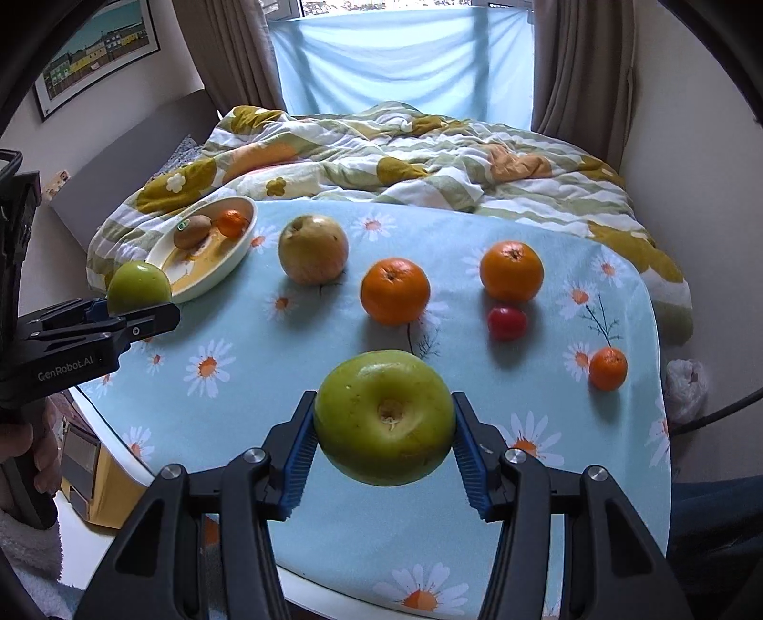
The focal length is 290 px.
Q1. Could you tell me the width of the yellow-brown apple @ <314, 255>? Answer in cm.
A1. ~6.7 centimetres

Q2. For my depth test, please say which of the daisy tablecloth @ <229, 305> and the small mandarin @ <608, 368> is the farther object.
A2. The daisy tablecloth

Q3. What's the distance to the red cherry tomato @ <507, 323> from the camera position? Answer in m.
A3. ~0.218 metres

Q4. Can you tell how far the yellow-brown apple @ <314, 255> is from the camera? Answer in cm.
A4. ~25.3 centimetres

